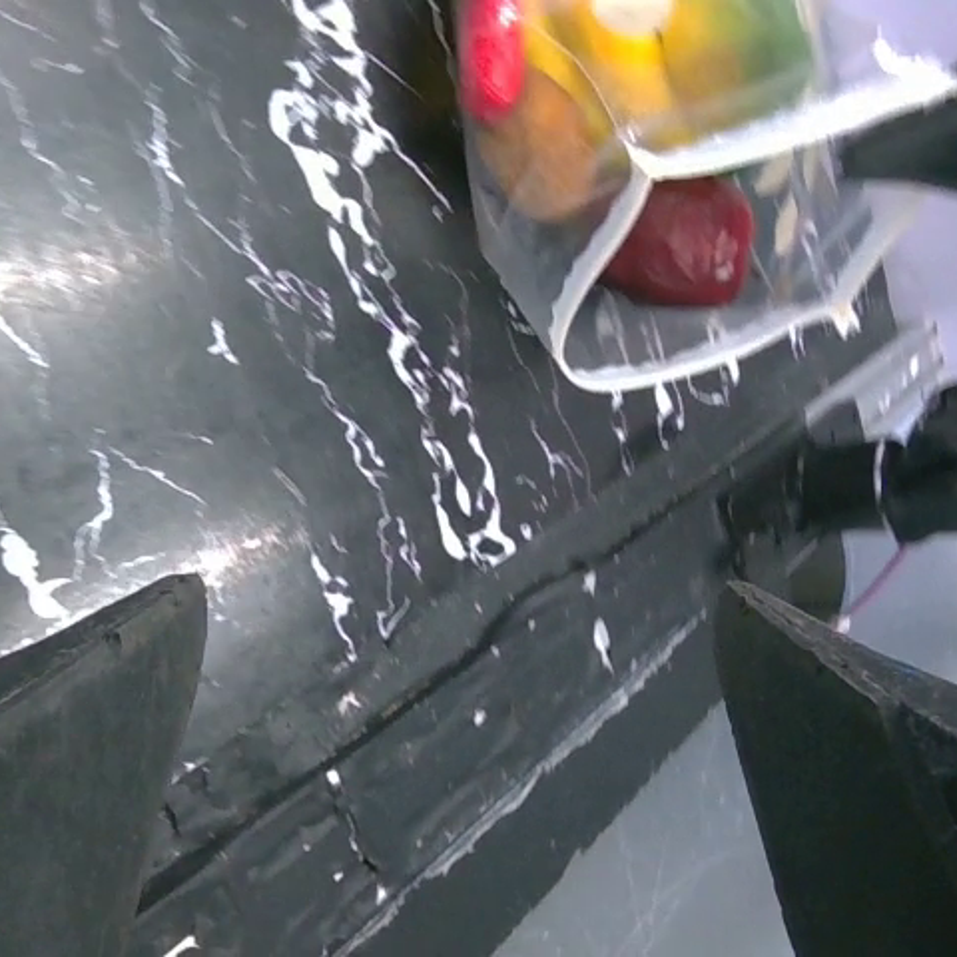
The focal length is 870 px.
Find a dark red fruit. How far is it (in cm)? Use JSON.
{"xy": [493, 94], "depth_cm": 35.3}
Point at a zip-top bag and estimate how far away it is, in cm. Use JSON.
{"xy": [680, 238], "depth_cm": 39.3}
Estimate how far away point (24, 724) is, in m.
0.088
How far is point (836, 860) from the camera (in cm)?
9.8
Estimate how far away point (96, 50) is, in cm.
28.8
